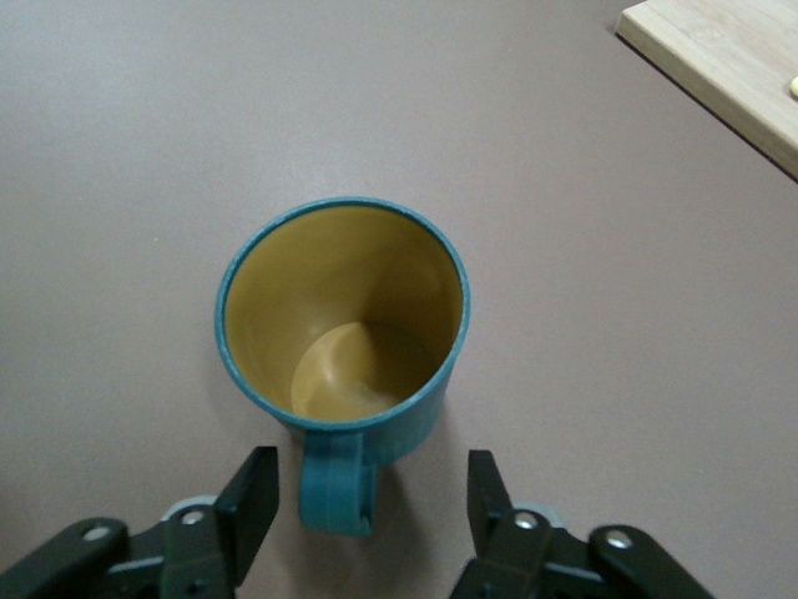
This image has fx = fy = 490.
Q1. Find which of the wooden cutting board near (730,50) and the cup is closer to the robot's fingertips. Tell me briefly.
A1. Closest is the cup.

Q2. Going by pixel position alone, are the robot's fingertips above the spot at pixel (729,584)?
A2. Yes.

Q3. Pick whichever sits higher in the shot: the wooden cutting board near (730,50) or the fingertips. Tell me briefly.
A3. The wooden cutting board near (730,50) is higher in the shot.

